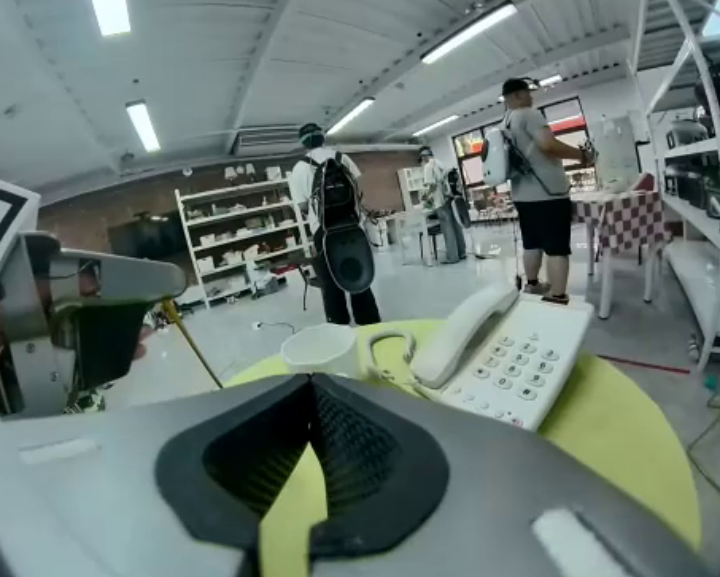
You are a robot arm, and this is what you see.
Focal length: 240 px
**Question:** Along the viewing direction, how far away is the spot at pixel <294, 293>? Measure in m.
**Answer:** About 3.241 m.

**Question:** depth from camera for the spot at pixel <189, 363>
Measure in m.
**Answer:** About 1.724 m.

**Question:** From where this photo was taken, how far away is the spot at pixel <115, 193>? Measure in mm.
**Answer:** About 2432 mm.

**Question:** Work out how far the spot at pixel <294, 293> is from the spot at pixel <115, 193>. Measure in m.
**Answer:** About 3.475 m.

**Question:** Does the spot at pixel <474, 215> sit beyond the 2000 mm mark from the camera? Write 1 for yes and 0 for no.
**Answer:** 1

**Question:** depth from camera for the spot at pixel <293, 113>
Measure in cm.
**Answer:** About 308.6 cm.

